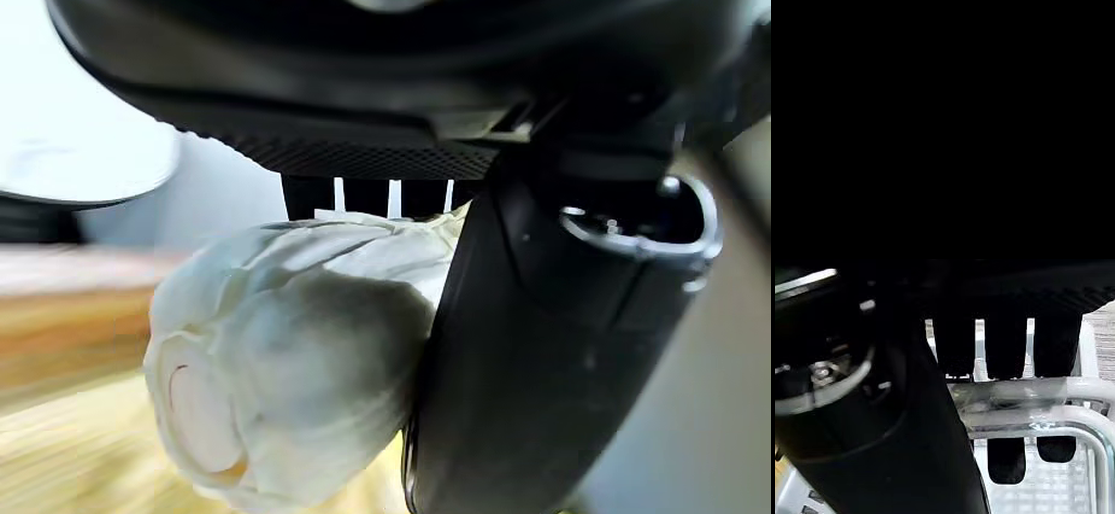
### The spot at pixel column 989, row 412 nearer to the lens than the spot at pixel column 945, row 490? (yes/no)
no

### Determine whether the spot at pixel column 853, row 513 is positioned farther from the camera than the spot at pixel column 1048, row 386. (yes/no)
no

### Check whether the distance from the camera to the spot at pixel column 783, row 301 is below 130 mm. (yes/no)
yes

### Tell me the distance from the viewpoint to the spot at pixel column 1007, row 429. In millimeters, please. Number only.
97

### How far is the spot at pixel column 820, row 294 from me, looking through this camera? In millimeters, please. Number only.
56

